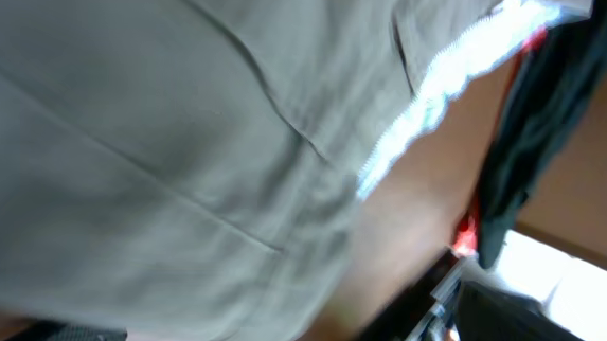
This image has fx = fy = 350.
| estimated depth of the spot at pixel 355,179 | 177 millimeters. |
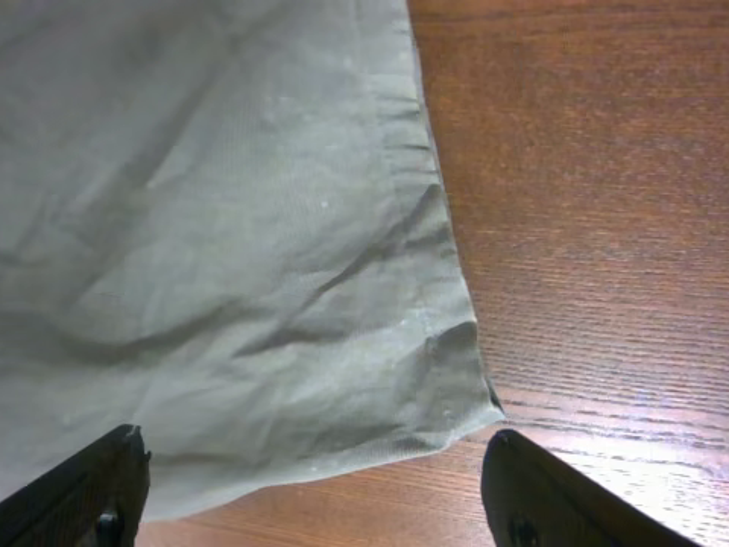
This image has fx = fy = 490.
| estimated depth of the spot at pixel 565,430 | 222 millimeters. |
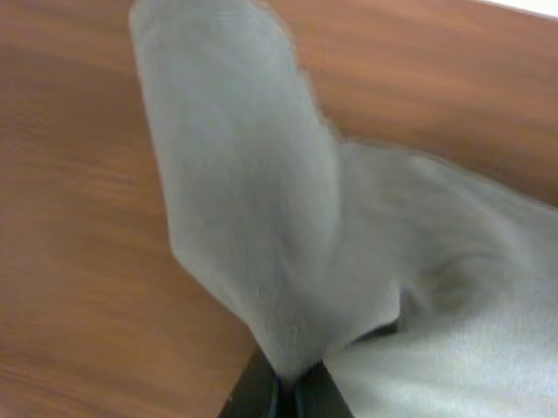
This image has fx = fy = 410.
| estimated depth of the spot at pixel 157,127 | 313 millimeters. |
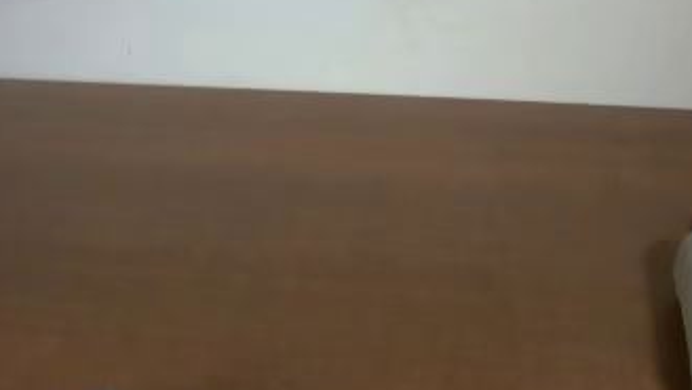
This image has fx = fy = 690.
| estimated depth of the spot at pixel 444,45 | 599 millimeters. |
